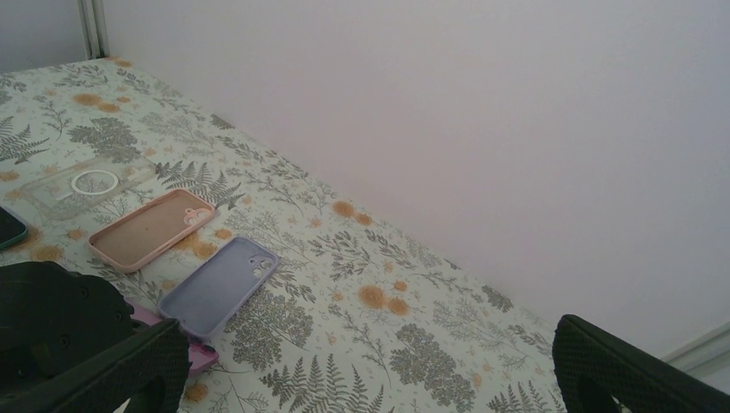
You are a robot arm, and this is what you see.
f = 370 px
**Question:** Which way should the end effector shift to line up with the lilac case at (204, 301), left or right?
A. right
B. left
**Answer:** B

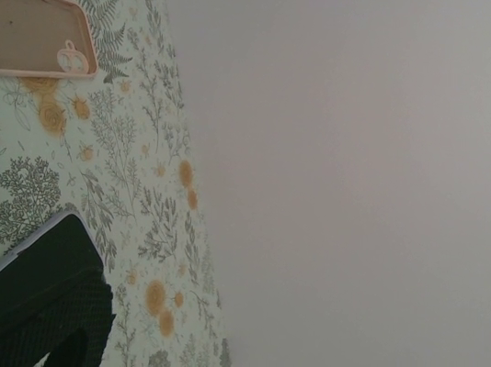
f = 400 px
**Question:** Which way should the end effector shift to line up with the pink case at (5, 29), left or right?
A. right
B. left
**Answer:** B

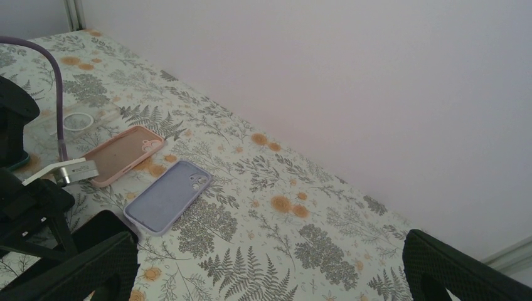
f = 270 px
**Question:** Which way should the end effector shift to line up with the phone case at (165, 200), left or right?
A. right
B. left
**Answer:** B

